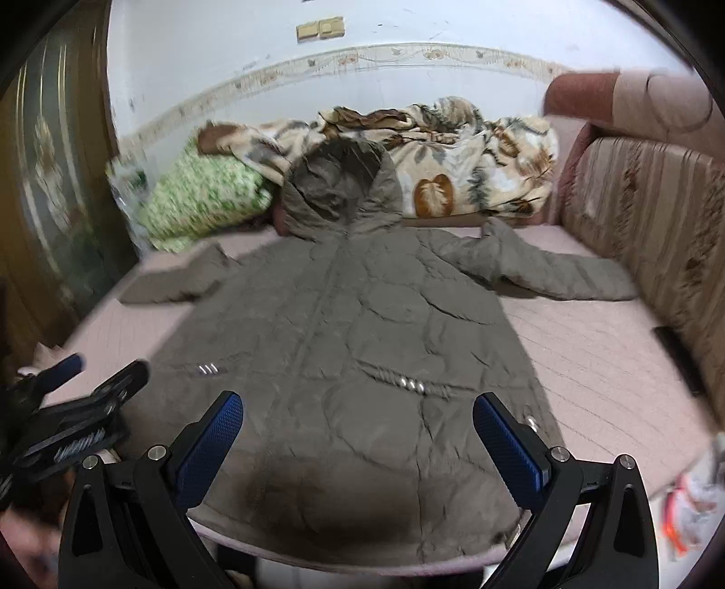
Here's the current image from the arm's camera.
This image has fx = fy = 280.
what depth is the spot at pixel (x=437, y=408) at
A rough figure will do.
Approx. 243 millimeters

Q: distance between the spot at pixel (x=284, y=374) and the spot at pixel (x=437, y=408)? A rough figure will do.
Approx. 167 millimeters

How much distance separates the camera from the spot at pixel (x=544, y=334)? A rough figure will do.
Approx. 337 millimeters

i need the depth for the spot at pixel (x=384, y=292)
A rough figure will do.
Approx. 414 millimeters

checking depth order, the spot at pixel (x=404, y=198) or the spot at pixel (x=238, y=272) nearer the camera?
The spot at pixel (x=238, y=272)

Let me know the depth of the spot at pixel (x=284, y=374). A rough figure will do.
Approx. 298 millimeters

